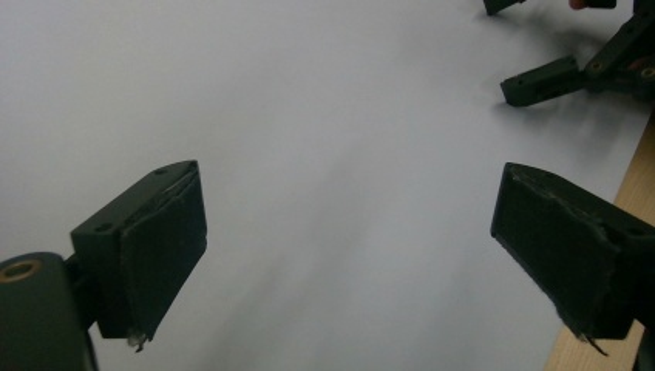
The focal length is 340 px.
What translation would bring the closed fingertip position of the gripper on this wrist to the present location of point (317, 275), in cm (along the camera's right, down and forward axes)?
(-1.5, 4.2, 5.3)

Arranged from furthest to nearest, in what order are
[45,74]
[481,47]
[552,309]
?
[481,47] > [45,74] > [552,309]

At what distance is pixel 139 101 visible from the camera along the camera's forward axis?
0.643 feet

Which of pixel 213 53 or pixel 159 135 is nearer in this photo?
pixel 159 135

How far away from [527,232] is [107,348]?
16.6 cm

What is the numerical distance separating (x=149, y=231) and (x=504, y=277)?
0.172 meters

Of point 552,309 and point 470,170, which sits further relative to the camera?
point 470,170

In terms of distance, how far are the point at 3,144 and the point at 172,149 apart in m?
0.085

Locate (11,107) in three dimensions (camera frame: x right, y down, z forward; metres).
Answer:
(-0.175, -0.043, 0.185)

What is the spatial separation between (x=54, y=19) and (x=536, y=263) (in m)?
0.292

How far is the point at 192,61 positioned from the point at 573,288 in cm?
22.3

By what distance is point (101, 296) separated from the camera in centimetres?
6.6

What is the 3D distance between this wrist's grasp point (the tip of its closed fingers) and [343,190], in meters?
0.074

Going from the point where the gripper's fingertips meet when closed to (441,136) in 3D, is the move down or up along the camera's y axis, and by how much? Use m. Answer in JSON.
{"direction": "up", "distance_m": 0.032}

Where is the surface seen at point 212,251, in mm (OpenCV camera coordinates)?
(-56, 32, 164)

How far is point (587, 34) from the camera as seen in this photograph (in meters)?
0.271

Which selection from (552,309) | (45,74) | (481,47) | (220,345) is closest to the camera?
(220,345)

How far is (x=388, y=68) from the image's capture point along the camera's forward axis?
8.94 inches

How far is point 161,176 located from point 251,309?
91mm

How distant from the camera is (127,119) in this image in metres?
0.190

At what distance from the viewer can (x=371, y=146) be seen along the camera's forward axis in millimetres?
200

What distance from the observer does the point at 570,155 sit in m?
0.216

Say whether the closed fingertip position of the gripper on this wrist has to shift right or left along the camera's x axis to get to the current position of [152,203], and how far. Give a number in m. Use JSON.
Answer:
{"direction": "left", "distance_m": 0.049}

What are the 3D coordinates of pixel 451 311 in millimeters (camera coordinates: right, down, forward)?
(61, 62, 165)

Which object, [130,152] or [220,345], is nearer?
[220,345]

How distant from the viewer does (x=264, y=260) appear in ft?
0.541

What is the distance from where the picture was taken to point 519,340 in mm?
163
